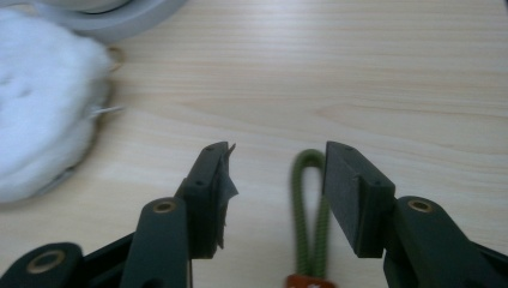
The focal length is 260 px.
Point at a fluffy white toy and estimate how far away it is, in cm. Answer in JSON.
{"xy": [55, 63], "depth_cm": 17.6}
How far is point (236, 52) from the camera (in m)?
0.207
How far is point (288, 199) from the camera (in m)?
0.150
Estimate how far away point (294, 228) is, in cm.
14.2
